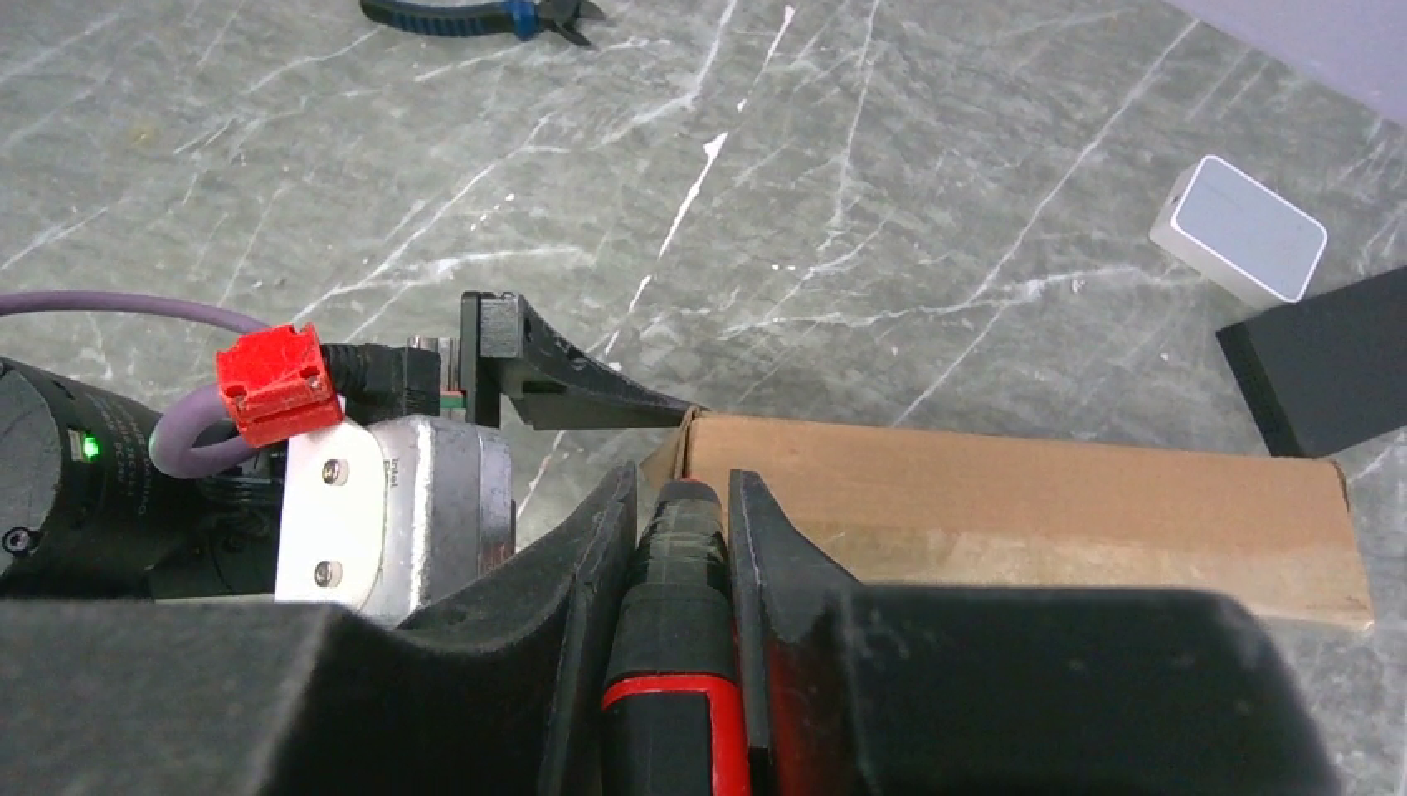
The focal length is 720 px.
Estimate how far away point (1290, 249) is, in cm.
48.9
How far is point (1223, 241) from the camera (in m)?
0.485
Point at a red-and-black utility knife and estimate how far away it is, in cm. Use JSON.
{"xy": [671, 703], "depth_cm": 8.8}
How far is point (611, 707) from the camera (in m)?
0.090
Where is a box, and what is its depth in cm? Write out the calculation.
Position in the image: (1228, 228)
Endpoints: (1172, 191), (1310, 280)
Apparent size = sqrt((1310 - 1172)^2 + (280 - 191)^2) = 164 px
Physical size: about 11.1 cm
Depth = focal length * physical size / apparent size = 720 * 11.1 / 164 = 48.7 cm
